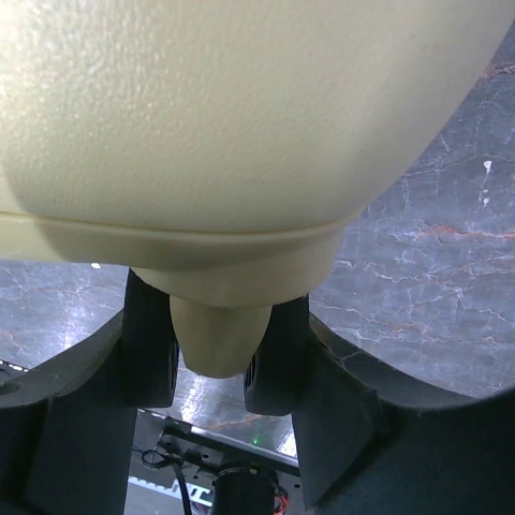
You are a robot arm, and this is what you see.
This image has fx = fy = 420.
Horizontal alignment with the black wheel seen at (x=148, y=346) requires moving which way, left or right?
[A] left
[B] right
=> A
